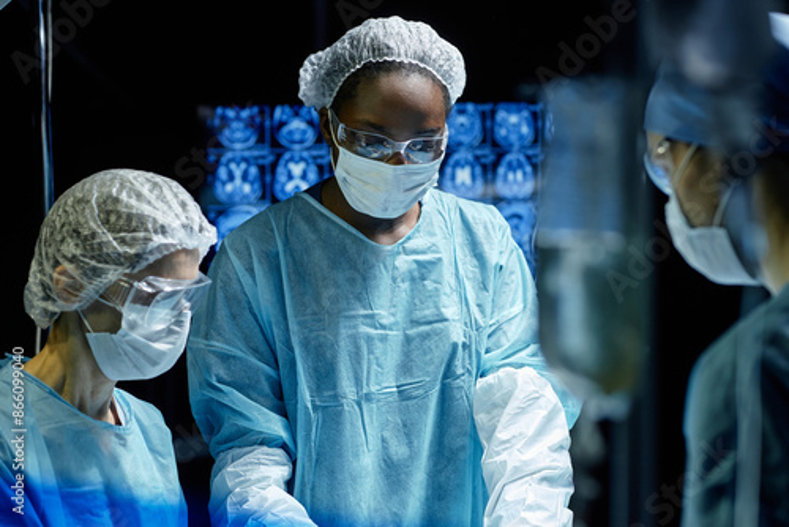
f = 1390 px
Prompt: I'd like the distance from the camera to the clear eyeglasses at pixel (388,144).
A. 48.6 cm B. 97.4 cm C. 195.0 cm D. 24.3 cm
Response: C.

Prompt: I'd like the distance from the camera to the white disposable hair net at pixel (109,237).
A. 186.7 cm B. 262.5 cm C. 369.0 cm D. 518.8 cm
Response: A.

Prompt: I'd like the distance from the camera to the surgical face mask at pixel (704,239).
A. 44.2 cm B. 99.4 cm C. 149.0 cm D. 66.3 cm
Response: C.

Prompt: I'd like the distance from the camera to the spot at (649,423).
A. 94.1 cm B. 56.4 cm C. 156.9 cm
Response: C.

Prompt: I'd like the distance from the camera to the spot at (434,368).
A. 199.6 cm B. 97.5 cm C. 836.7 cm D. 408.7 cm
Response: A.

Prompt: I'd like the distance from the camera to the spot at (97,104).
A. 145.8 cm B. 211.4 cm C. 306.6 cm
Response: B.

